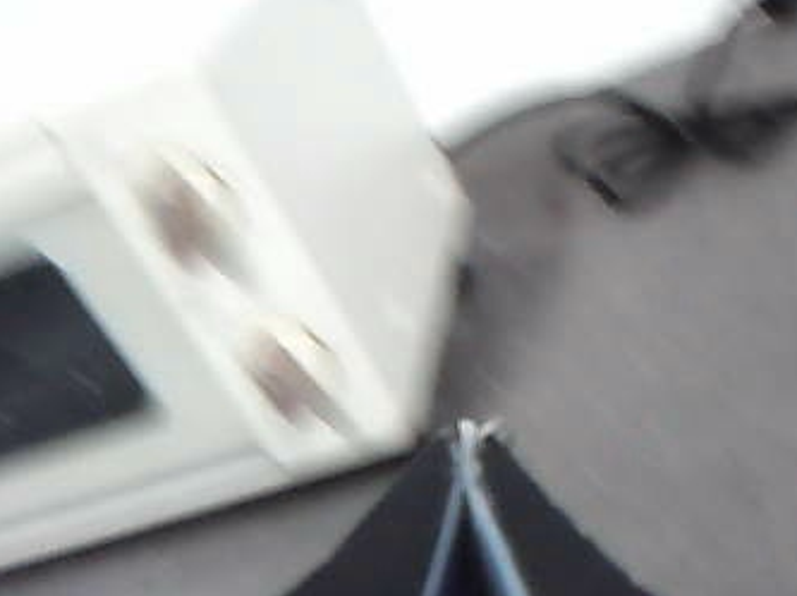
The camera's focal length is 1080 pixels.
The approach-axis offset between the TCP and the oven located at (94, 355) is 27.9cm.
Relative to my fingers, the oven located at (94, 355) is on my left.
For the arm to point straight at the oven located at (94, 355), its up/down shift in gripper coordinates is 12.5cm down.
